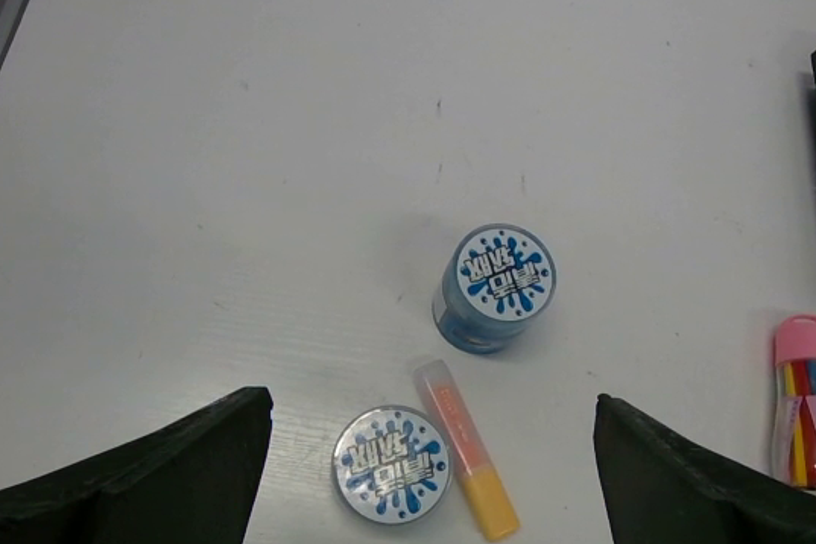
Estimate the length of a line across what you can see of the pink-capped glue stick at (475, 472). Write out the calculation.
True size ≈ 11.6 cm
Endpoints: (427, 365), (505, 537)
Size in pixels = √((505 − 427)² + (537 − 365)²) = 189 px
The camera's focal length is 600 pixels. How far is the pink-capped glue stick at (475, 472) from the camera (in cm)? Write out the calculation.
Distance = focal length × true size / size in pixels = 600 × 11.6 / 189 = 36.8 cm
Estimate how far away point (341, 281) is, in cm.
40.1
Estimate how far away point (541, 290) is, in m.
0.350
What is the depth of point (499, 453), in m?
0.388
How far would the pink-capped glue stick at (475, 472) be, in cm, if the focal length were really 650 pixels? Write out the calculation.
Distance = focal length × true size / size in pixels = 650 × 11.6 / 189 = 39.9 cm
